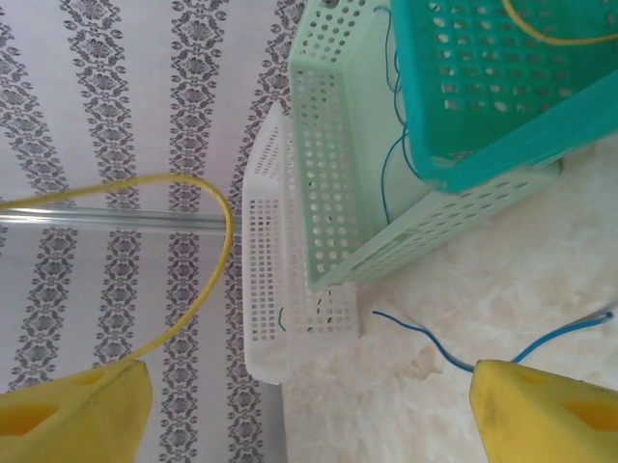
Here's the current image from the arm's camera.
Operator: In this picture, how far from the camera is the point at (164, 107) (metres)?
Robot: Roughly 0.643 metres.
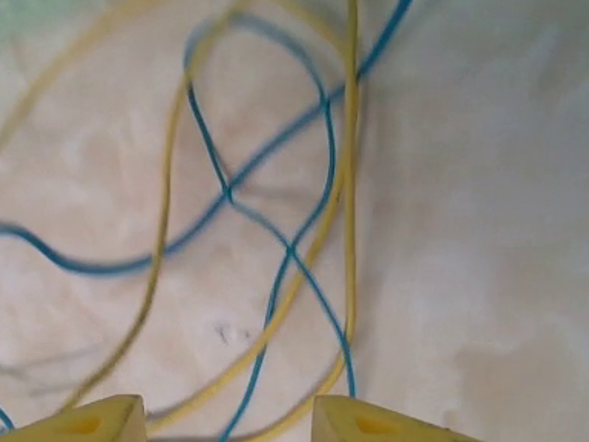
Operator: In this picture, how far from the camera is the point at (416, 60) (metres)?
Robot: Roughly 0.190 metres.
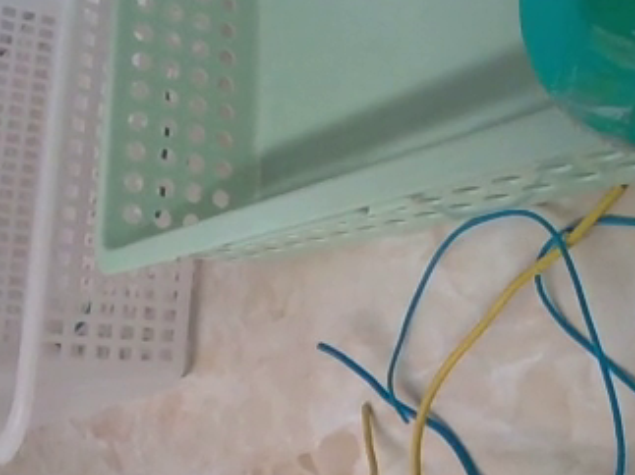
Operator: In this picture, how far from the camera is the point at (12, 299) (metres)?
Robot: Roughly 0.548 metres.
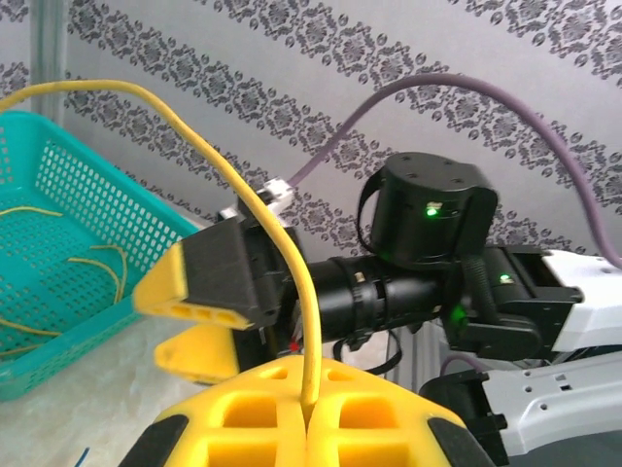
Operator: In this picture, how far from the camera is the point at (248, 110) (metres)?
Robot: Roughly 0.618 metres.
